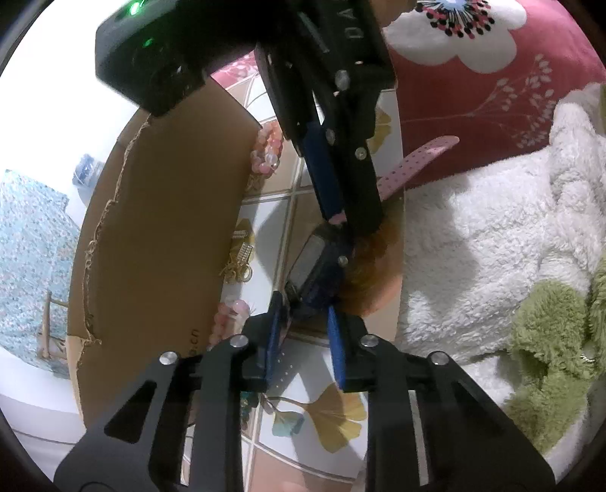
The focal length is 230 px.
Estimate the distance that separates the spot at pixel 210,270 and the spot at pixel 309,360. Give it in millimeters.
109 millimeters.
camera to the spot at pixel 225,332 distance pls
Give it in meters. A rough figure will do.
0.17 meters.
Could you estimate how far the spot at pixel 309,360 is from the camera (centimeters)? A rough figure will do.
13 centimeters.
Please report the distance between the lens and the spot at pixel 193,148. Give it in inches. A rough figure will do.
6 inches.
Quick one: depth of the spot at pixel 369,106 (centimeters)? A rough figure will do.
8 centimeters.
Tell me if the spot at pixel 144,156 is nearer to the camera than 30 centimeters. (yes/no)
Yes.
